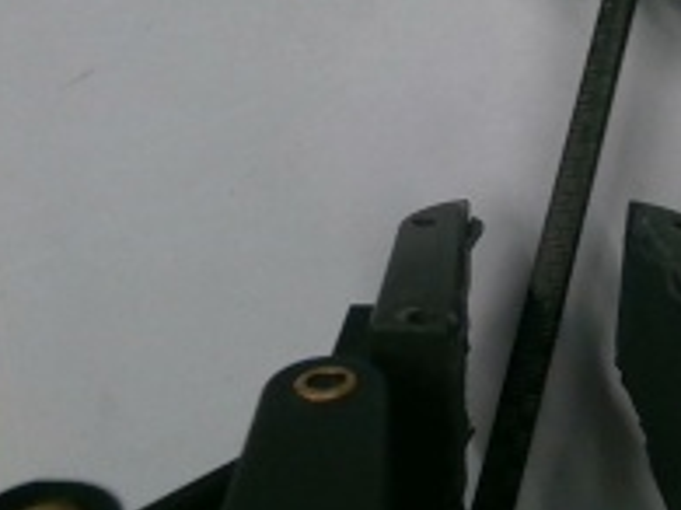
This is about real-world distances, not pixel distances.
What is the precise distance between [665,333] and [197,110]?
90 millimetres

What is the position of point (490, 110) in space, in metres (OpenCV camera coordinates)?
(0.024, -0.023, 0.120)

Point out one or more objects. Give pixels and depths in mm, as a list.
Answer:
- chopstick (595, 103): 100 mm

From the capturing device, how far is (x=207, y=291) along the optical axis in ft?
0.41

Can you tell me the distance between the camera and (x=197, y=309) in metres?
0.12

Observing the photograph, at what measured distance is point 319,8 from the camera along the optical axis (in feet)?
0.44

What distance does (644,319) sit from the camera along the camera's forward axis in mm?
77

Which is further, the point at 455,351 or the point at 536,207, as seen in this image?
the point at 536,207

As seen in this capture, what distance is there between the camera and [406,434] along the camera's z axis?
73 millimetres

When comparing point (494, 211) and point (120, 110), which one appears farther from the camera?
point (120, 110)

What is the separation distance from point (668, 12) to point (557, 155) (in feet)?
0.10

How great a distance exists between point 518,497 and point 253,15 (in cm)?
9.1

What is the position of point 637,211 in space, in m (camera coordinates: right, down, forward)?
(0.035, -0.005, 0.086)

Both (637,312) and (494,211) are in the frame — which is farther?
(494,211)

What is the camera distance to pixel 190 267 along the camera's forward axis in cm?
12.7

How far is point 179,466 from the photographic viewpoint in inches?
4.68

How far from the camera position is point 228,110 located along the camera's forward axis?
13.3cm

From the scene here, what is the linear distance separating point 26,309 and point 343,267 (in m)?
0.05
